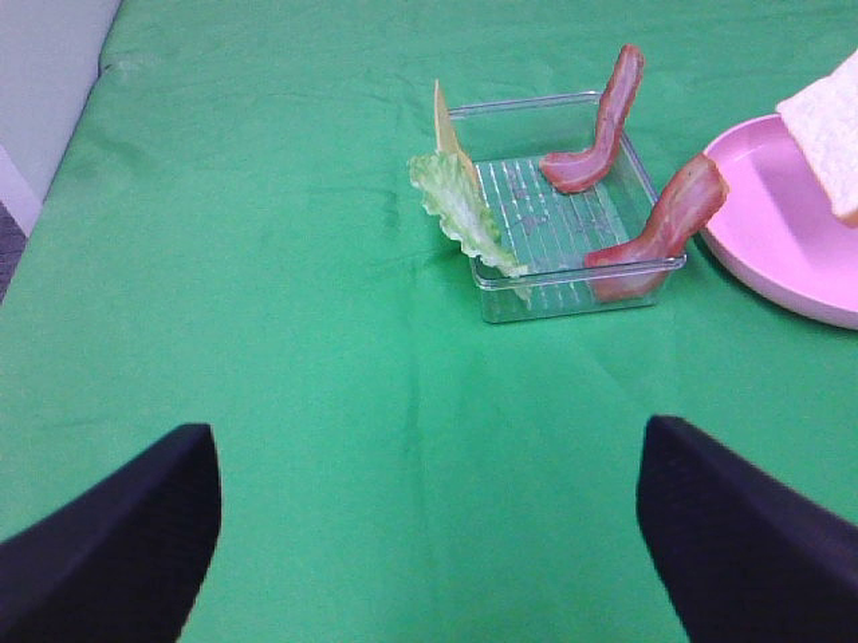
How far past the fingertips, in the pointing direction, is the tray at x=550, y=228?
It's 385 mm.

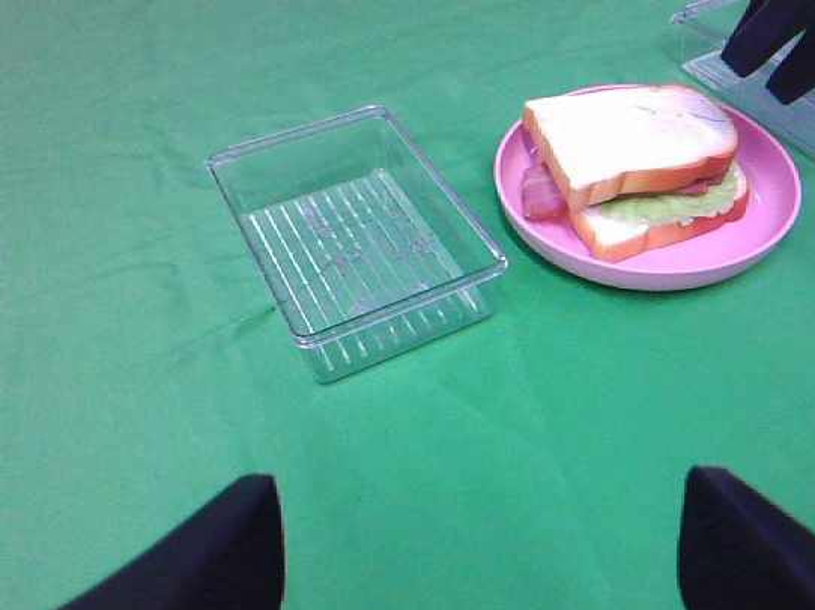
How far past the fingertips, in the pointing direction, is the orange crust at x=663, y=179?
It's 389 mm.

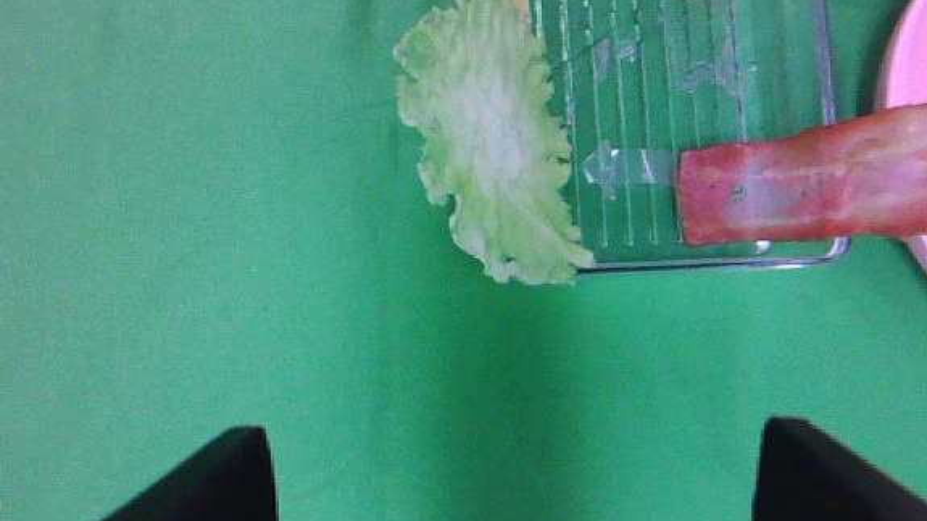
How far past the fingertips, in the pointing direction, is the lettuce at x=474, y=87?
It's 172 mm.

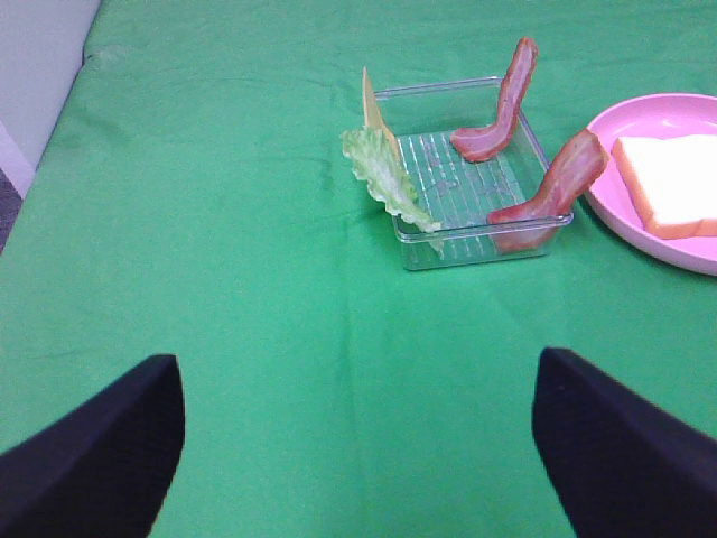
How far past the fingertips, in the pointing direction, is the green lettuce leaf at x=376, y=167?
It's 321 mm.

